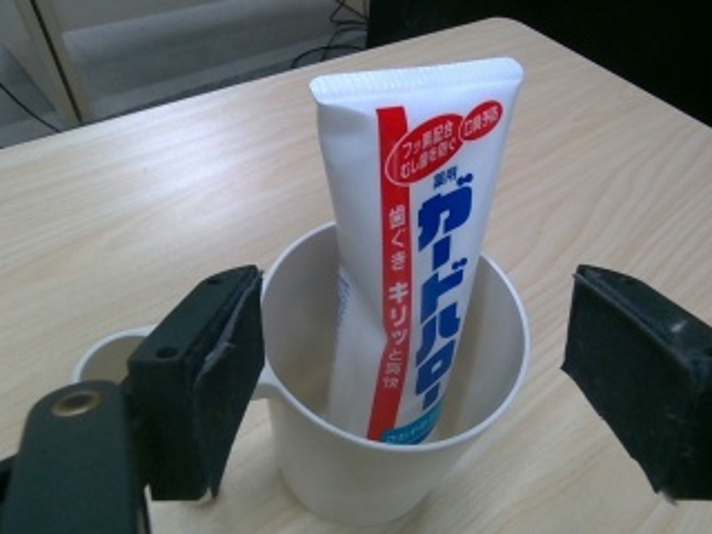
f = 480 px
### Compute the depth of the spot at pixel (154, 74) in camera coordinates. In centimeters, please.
roughly 150.8 cm

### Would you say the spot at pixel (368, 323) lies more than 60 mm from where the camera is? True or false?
true

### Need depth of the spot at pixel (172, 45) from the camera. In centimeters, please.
roughly 155.9 cm

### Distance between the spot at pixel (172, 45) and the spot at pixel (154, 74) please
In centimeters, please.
roughly 13.0 cm

